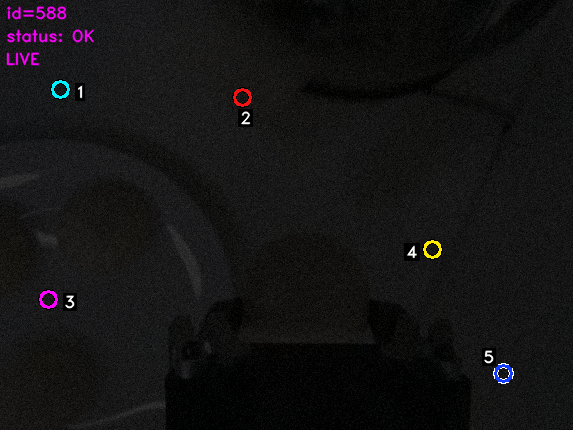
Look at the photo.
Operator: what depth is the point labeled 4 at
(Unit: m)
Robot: around 0.502 m
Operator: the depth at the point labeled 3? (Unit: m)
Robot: around 0.389 m
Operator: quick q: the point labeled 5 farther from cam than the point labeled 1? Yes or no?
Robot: yes
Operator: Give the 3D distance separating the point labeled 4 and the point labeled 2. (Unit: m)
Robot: around 0.309 m
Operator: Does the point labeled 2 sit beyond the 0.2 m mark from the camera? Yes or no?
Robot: yes
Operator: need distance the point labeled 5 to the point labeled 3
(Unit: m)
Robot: around 0.608 m
